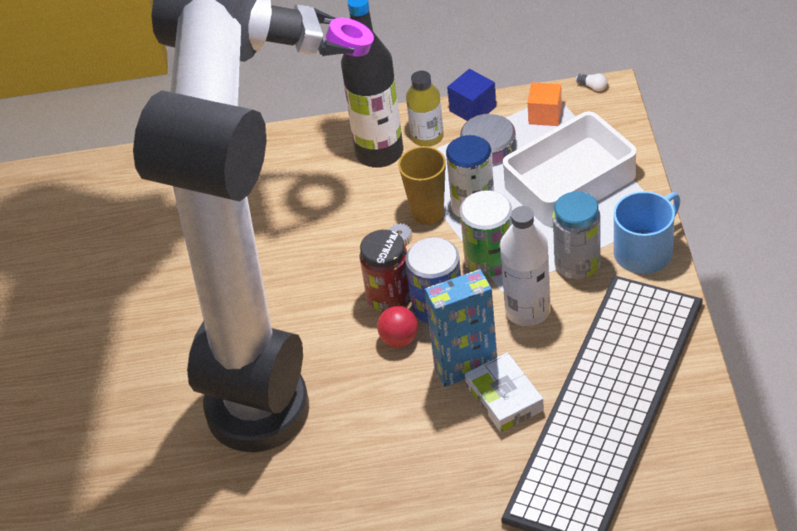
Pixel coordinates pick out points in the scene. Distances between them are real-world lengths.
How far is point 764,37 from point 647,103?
344 mm

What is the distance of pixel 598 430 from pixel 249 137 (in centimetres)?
63.2

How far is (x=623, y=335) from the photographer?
2322 mm

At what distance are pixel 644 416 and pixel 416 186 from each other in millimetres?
483

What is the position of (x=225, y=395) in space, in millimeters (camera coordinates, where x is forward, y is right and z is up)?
(2208, -226, -170)

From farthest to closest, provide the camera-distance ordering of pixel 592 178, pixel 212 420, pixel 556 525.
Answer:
pixel 592 178 → pixel 212 420 → pixel 556 525

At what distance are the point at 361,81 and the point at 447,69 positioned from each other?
57.84 inches

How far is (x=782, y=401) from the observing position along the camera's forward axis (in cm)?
321.2

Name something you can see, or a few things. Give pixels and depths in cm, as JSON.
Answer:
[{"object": "block", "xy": [471, 95], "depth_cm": 261.1}, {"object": "ball", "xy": [397, 326], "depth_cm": 232.4}]

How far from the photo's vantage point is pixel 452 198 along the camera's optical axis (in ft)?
8.169

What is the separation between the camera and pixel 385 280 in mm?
2349

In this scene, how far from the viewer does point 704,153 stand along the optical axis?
144.12 inches

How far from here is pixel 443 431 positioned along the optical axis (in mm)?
2263

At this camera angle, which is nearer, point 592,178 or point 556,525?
point 556,525

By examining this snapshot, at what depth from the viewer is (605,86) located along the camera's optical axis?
2.656 metres

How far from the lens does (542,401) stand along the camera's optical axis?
2.253 metres

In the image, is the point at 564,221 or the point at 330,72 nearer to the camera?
the point at 564,221

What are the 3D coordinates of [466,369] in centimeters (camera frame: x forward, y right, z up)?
(230.1, 9.3, -14.2)
